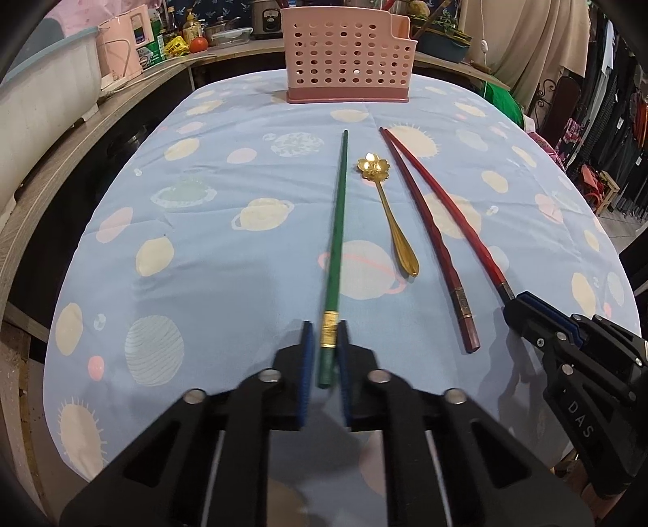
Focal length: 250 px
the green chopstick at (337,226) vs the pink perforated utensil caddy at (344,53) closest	the green chopstick
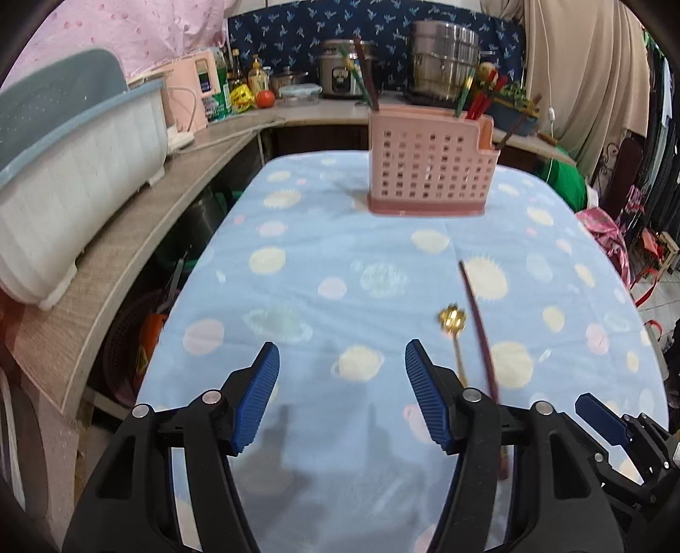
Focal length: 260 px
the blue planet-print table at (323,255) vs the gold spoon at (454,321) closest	the gold spoon
